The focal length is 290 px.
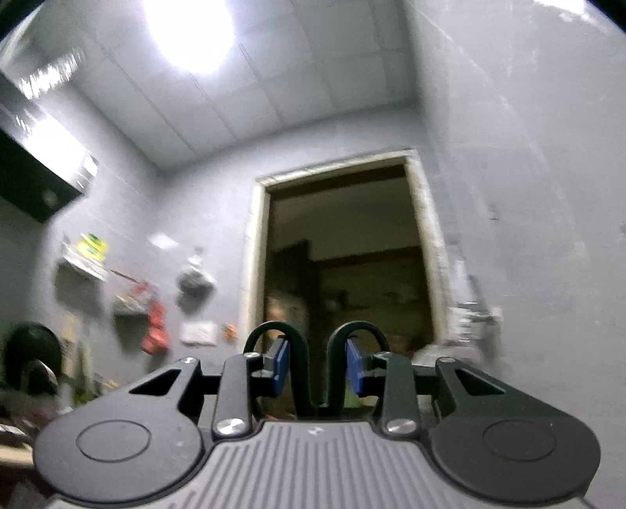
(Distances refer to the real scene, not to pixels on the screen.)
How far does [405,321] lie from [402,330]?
7.8cm

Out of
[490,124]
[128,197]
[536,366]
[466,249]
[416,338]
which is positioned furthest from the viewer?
[416,338]

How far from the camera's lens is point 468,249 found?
91.0 centimetres

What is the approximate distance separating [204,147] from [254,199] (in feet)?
1.977

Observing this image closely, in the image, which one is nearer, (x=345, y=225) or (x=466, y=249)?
(x=466, y=249)

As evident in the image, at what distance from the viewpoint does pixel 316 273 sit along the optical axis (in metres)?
2.562

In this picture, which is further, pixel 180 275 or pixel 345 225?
pixel 345 225

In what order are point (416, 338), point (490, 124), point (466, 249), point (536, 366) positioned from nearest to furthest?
point (536, 366)
point (490, 124)
point (466, 249)
point (416, 338)

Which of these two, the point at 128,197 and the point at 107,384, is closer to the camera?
the point at 107,384

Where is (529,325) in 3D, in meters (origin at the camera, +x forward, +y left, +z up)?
(0.468, -0.431, -0.105)

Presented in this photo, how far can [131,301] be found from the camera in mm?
1236

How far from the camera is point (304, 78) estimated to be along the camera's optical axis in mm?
1191

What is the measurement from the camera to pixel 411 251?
7.737ft

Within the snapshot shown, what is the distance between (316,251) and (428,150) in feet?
4.561

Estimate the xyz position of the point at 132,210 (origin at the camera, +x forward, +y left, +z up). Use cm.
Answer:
(140.6, 106.6, 36.0)

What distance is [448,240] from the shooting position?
38.31 inches

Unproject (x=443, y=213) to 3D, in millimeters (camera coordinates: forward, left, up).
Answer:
(1022, -482, 228)

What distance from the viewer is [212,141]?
4.985 ft

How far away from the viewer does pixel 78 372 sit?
0.931m

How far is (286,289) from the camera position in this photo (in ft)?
6.630

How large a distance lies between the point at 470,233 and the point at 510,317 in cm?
36.5

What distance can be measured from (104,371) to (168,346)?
40.5 centimetres

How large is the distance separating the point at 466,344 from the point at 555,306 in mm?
284
